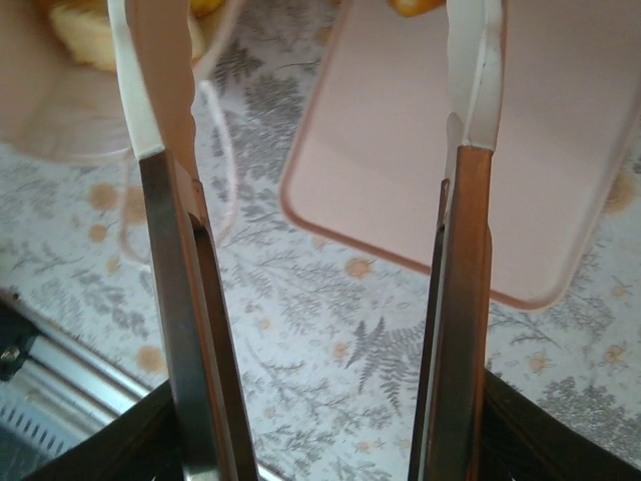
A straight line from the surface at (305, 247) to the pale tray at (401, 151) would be 12.5 cm long.
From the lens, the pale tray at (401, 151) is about 35.6 cm away.
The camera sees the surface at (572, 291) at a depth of 34.0 cm.
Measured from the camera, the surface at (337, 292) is 37.2 cm away.
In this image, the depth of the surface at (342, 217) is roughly 36.5 cm.
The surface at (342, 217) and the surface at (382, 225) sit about 3.8 cm from each other.
